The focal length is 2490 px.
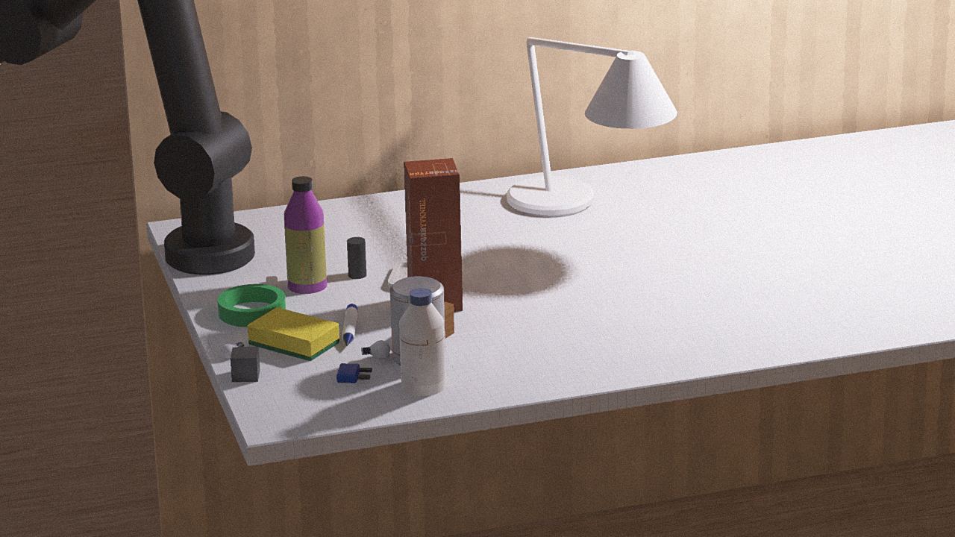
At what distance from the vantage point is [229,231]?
374.8 centimetres

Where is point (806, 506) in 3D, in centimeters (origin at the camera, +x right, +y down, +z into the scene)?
(58.2, 42.1, 440.6)

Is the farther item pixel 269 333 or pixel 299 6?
pixel 299 6

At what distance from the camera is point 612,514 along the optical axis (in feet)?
14.412

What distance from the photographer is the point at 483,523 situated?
4.345 metres

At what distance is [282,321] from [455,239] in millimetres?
273

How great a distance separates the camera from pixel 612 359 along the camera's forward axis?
135.27 inches

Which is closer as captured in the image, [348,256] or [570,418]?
[348,256]

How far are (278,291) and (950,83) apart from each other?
1.331m

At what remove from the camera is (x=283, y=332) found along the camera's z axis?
3.466 meters

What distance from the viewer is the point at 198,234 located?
3.730m

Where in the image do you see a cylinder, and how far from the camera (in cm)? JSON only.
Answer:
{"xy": [357, 257], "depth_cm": 368.8}

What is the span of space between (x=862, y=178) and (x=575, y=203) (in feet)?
1.593

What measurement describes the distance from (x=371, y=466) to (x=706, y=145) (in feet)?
2.584

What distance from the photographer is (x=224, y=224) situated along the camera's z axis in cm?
373.5

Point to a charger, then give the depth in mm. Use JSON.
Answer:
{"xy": [351, 373], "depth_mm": 3383}

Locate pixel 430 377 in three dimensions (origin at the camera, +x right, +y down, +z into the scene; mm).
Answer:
(-63, 147, 3337)

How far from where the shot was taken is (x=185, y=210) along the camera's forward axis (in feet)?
12.228

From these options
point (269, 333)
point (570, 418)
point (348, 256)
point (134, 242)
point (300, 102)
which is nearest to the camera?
point (269, 333)
